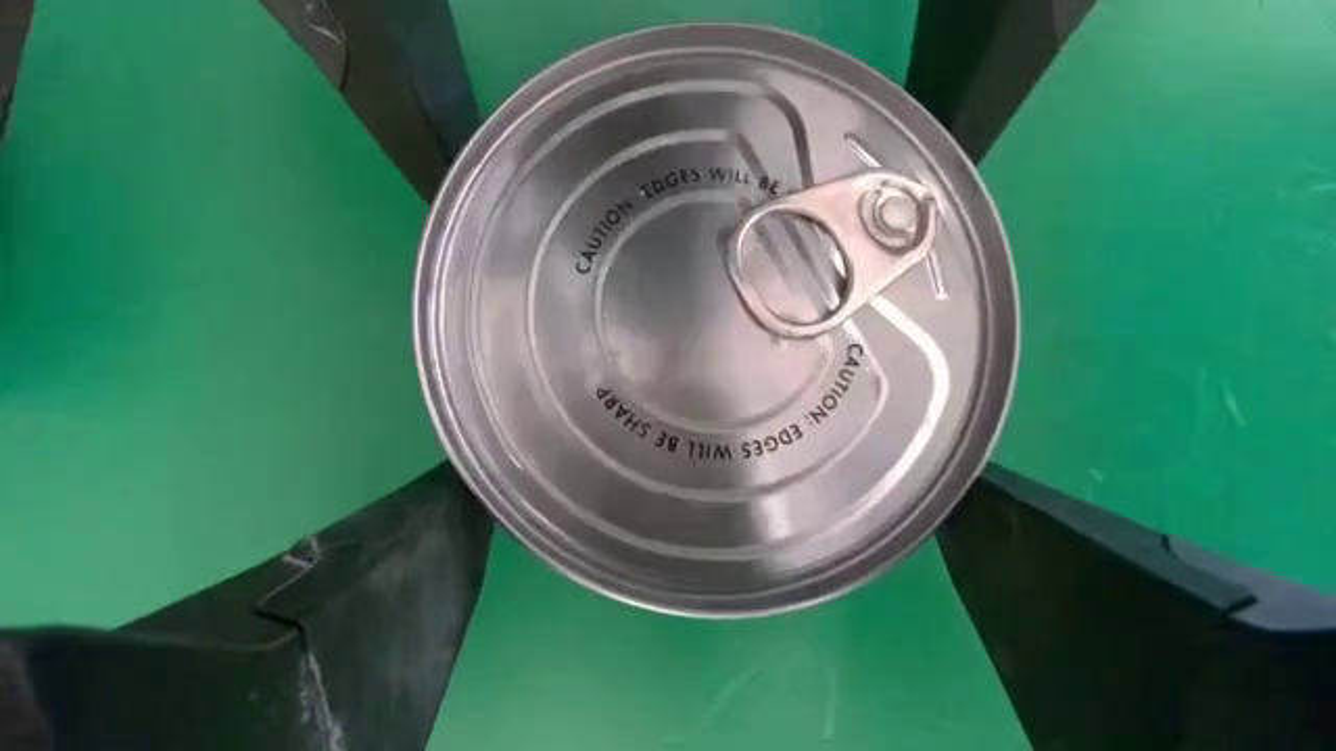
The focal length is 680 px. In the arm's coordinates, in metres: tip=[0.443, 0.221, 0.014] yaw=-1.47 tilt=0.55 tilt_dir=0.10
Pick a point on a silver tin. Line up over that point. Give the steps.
Silver tin: at (721, 457)
Going straight down, the gripper lands at: (732, 491)
Error right in the image ~ -0.004 m
Error up in the image ~ 0.003 m
Image right, in the arm's axes = (cos(yaw), sin(yaw)) = (cos(-1.47), sin(-1.47)) = (0.101, -0.995)
Image up, in the arm's axes = (-sin(yaw), cos(yaw)) = (0.995, 0.101)
Move = error right * image right + error up * image up = -0.004 * (0.101, -0.995) + 0.003 * (0.995, 0.101) = (0.003, 0.004) m
Target = tip + move = (0.443, 0.221) + (0.003, 0.004) = (0.446, 0.225) m
Length of the move = sqrt(0.003**2 + 0.004**2) = 0.005 m
Already lined up (within 0.02 m)? 0.005 < 0.02, so yes
